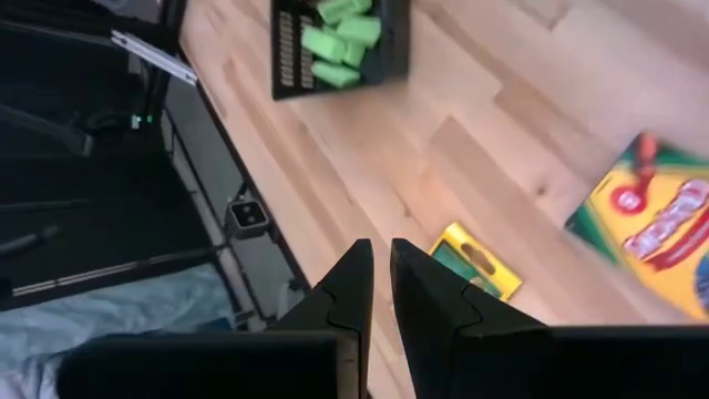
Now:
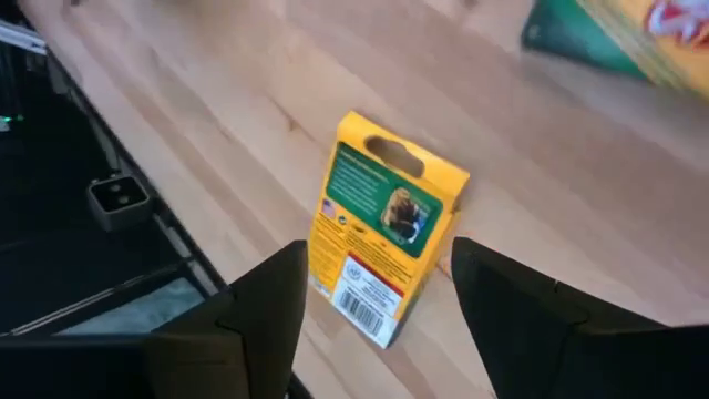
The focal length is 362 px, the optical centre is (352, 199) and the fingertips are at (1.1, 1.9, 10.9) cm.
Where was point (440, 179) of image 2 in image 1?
[504, 280]
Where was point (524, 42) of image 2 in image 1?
[565, 227]
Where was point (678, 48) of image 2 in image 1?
[635, 260]
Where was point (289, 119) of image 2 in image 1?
[406, 209]
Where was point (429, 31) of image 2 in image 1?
[513, 198]
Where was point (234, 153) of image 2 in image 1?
[353, 213]
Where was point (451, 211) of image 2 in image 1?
[507, 298]
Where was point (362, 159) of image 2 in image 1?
[456, 253]
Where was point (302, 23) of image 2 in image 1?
[433, 159]
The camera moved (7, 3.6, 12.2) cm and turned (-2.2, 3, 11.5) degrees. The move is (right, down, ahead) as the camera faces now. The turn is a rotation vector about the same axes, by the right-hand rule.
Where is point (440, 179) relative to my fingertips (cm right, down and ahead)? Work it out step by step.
Same point in image 1: (504, 280)
Lens distortion: small
With the camera's turn undone = (504, 280) rotated by (2.2, -3, -11.5) degrees = (493, 235)
Disparity in y = 235 - 179 = 56 px
Pixels from centre = 235 - 199 = 36 px
Depth = (focal length * move down - pixels from centre * move ahead) / disparity = (362 * 3.6 - 36 * 12.2) / 56 = (1303.2 - 439.2) / 56 = 864 / 56 = 15.4 cm
Right of the camera = (x - centre x) * depth / focal length = (440 - 352) * 15.4 / 362 = 3.7 cm
Down from the camera = (y - centre y) * depth / focal length = (179 - 199) * 15.4 / 362 = -0.9 cm
From the fingertips = (right, down, depth) - fingertips = (3.7, -0.9, 15.4) - (1.1, 1.9, 10.9) = (2.6, -2.8, 4.5) cm
Between the fingers? no
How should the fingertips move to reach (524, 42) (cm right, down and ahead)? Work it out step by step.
Same point in image 1: (565, 227)
Lens distortion: small
With the camera's turn undone = (565, 227) rotated by (2.2, -3, -11.5) degrees = (540, 173)
Disparity in y = 173 - 42 = 131 px
Pixels from centre = 173 - 199 = -26 px
Depth = (focal length * move down - pixels from centre * move ahead) / disparity = (362 * 3.6 - (-26) * 12.2) / 131 = (1303.2 - (-317.2)) / 131 = 1620.4 / 131 = 12.4 cm
Right of the camera = (x - centre x) * depth / focal length = (524 - 352) * 12.4 / 362 = 5.9 cm
Down from the camera = (y - centre y) * depth / focal length = (42 - 199) * 12.4 / 362 = -5.4 cm
From the fingertips = (right, down, depth) - fingertips = (5.9, -5.4, 12.4) - (1.1, 1.9, 10.9) = (4.8, -7.3, 1.5) cm
Between the fingers? no
